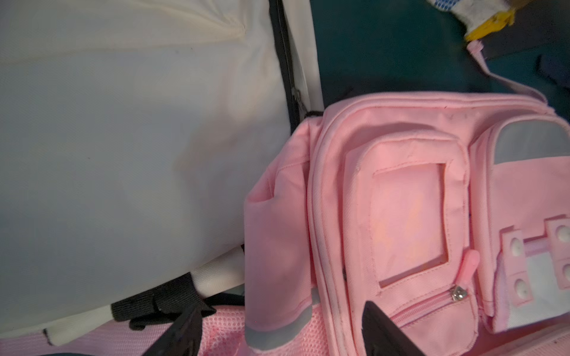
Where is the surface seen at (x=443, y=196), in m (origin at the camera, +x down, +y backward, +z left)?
(0.006, -0.157, -0.127)

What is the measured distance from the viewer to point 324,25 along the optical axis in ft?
0.654

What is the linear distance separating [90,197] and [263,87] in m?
0.154

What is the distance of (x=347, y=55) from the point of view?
203 millimetres

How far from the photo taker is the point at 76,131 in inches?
5.69

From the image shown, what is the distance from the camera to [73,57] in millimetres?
147

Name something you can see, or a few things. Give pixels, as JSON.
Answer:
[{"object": "pink side pocket", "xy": [274, 246]}]

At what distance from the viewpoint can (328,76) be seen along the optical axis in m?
0.198

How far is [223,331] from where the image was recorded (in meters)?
0.159

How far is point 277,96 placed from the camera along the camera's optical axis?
0.178 m

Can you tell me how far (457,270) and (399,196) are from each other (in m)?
0.082

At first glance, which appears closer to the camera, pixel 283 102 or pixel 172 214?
pixel 172 214

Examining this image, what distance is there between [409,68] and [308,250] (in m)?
0.221

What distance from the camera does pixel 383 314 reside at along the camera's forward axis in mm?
81

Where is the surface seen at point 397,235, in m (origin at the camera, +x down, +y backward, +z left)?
(0.032, -0.144, -0.083)

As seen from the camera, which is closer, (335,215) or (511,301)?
(335,215)

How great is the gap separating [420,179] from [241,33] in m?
0.182
